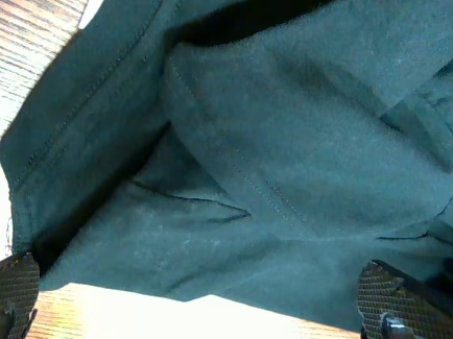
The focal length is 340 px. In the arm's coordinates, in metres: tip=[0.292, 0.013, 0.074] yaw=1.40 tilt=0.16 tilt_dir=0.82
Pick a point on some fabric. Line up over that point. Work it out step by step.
Fabric: at (277, 114)
Spot straight below the gripper: (178, 140)
Gap right in the image ≈ 0.044 m
Gap up in the image ≈ 0.017 m
Image right, in the arm's axes = (cos(yaw), sin(yaw)) = (cos(1.40), sin(1.40)) = (0.170, 0.985)
Image up, in the arm's axes = (-sin(yaw), cos(yaw)) = (-0.985, 0.170)
Move = gap right × image right + gap up × image up = 0.044 × (0.170, 0.985) + 0.017 × (-0.985, 0.170) = (-0.009, 0.046) m
Target = tip + move = (0.292, 0.013) + (-0.009, 0.046) = (0.283, 0.059) m
Distance to move = √((-0.009)² + 0.046²) = 0.047 m
Lined up to begin with (within 0.02 m)? 0.047 ≥ 0.02, so no
